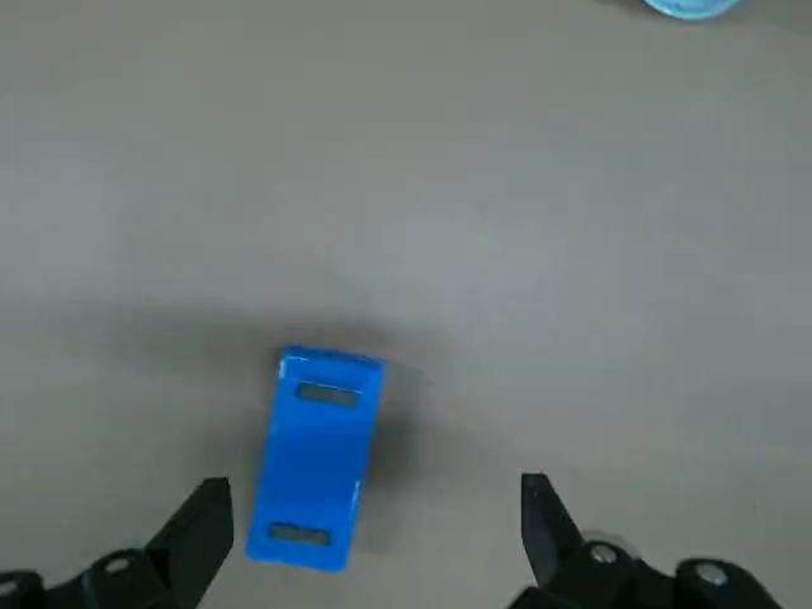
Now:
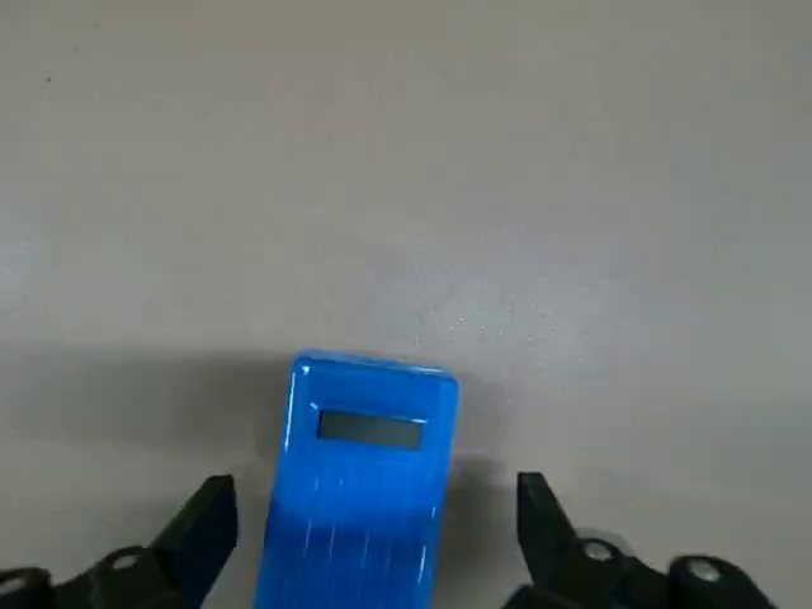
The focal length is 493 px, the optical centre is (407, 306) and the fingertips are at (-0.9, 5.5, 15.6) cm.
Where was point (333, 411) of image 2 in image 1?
[306, 384]
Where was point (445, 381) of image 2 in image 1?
[374, 368]
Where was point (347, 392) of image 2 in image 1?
[314, 374]
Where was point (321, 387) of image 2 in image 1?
[298, 370]
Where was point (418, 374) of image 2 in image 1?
[358, 364]
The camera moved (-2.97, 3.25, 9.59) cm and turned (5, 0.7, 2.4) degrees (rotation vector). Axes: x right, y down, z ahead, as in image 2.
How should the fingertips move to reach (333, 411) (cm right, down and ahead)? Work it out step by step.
Same point in image 1: (306, 384)
Lens distortion: small
With the camera's turn undone = (306, 384) rotated by (-5, -0.7, -2.4) degrees = (302, 433)
Disparity in x = 302 - 333 = -31 px
Pixels from centre = 302 - 407 = -105 px
Depth = (focal length * move right - pixels from centre * move ahead) / disparity = (493 * (-2.97) - (-105) * 9.59) / (-31) = (-1464.21 - (-1006.95)) / (-31) = -457.26 / (-31) = 14.8 cm
Right of the camera = (x - centre x) * depth / focal length = (333 - 407) * 14.8 / 493 = -2.2 cm
Down from the camera = (y - centre y) * depth / focal length = (411 - 306) * 14.8 / 493 = 3.2 cm
Offset = (right, down, depth) - fingertips = (-2.2, 3.2, 14.8) - (-0.9, 5.5, 15.6) = (-1.3, -2.3, -0.8) cm
Between the fingers? no
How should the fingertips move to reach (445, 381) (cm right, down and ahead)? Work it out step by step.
Same point in image 1: (374, 368)
Lens distortion: small
With the camera's turn undone = (374, 368) rotated by (-5, -0.7, -2.4) degrees = (371, 414)
Disparity in x = 371 - 445 = -74 px
Pixels from centre = 371 - 407 = -36 px
Depth = (focal length * move right - pixels from centre * move ahead) / disparity = (493 * (-2.97) - (-36) * 9.59) / (-74) = (-1464.21 - (-345.24)) / (-74) = -1118.97 / (-74) = 15.1 cm
Right of the camera = (x - centre x) * depth / focal length = (445 - 407) * 15.1 / 493 = 1.2 cm
Down from the camera = (y - centre y) * depth / focal length = (381 - 306) * 15.1 / 493 = 2.3 cm
Offset = (right, down, depth) - fingertips = (1.2, 2.3, 15.1) - (-0.9, 5.5, 15.6) = (2.1, -3.2, -0.5) cm
Between the fingers? no
